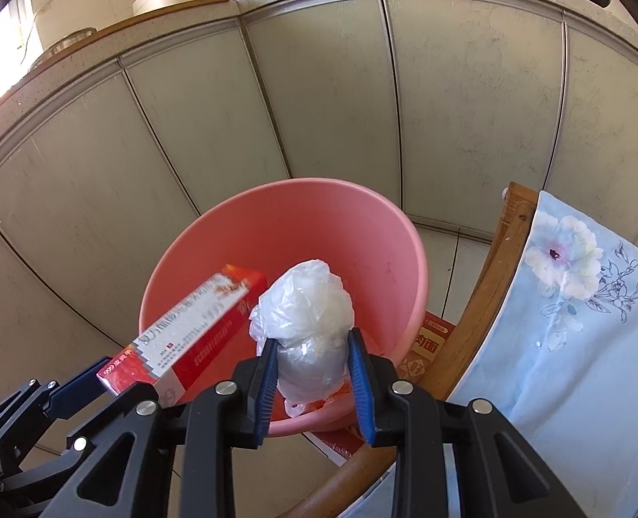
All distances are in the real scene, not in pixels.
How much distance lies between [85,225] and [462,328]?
55.8cm

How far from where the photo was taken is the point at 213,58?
485 mm

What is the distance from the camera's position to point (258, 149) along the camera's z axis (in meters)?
0.726

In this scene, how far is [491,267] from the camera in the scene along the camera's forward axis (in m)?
0.159

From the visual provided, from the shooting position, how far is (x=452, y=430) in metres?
0.062

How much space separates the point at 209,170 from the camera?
59.7 cm

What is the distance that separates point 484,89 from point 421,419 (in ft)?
2.063

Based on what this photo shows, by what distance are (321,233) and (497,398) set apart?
0.221 metres

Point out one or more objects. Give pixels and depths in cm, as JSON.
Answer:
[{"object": "plastic bag", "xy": [304, 316], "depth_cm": 10.6}, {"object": "bucket", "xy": [400, 259], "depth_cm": 20.5}]

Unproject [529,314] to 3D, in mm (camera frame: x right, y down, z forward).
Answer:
(134, 34, 131)

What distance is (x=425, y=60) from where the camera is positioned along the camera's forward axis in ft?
1.417

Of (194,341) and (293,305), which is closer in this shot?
(293,305)

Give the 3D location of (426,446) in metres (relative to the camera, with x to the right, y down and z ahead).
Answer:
(0.028, 0.047, 0.052)

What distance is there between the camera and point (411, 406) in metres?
0.069

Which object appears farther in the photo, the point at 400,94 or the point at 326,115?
the point at 326,115

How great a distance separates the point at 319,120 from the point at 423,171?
1.031 ft

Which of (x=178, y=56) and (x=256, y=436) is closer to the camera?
(x=256, y=436)

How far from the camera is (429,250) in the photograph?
786 mm
